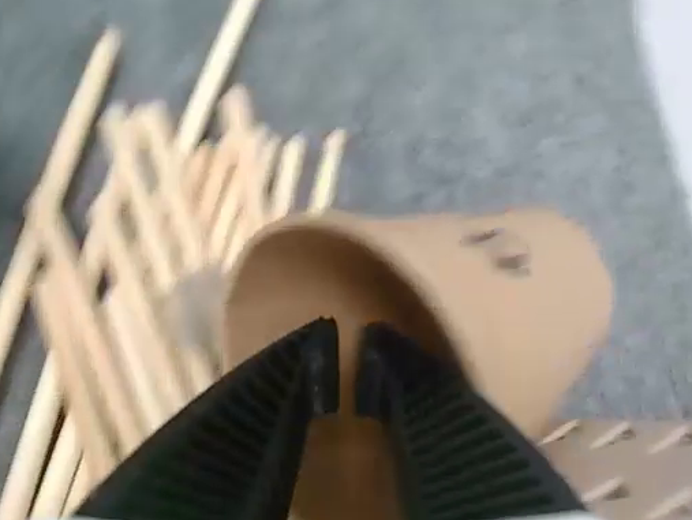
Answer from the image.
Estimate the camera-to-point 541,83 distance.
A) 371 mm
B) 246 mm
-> B
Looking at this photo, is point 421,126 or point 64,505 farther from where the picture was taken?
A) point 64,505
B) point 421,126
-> B
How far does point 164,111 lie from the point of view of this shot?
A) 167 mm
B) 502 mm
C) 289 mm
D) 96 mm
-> A
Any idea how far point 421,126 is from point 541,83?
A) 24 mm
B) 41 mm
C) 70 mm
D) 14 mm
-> C
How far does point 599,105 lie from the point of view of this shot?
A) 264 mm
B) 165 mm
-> A
